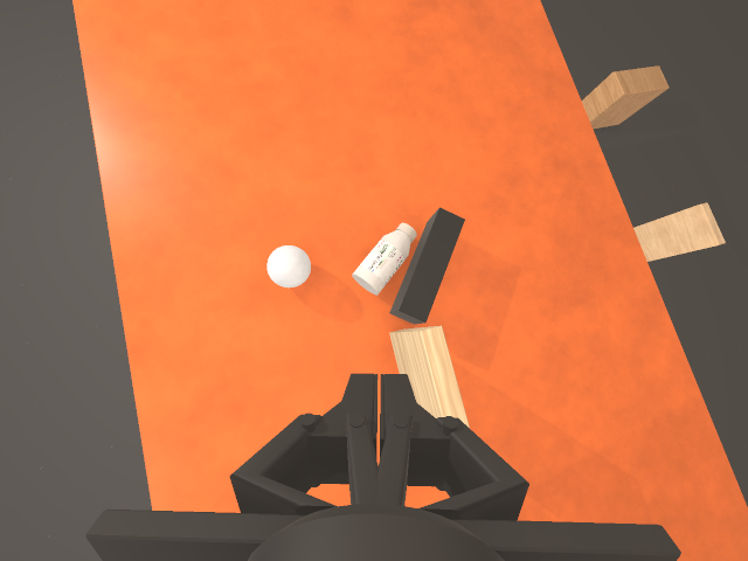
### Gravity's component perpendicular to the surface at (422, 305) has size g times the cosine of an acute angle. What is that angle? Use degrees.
0°.

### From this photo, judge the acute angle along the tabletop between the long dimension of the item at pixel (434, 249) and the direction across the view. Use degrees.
67°.

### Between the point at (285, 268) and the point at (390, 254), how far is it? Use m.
0.139 metres.

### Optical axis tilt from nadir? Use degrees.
13°.

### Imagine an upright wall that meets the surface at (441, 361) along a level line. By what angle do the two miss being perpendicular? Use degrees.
0°.

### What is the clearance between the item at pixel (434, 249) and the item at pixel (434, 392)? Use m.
0.012 metres.

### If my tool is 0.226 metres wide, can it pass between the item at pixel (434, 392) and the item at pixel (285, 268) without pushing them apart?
Nope.

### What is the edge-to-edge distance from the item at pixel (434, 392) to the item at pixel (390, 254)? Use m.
0.056 metres.

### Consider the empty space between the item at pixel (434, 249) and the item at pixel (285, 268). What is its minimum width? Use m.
0.125 metres.

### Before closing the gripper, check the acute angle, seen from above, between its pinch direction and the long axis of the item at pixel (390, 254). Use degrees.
53°.

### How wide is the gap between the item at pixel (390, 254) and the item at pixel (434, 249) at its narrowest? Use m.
0.010 metres.

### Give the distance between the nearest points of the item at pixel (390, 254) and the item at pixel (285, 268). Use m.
0.056 metres.

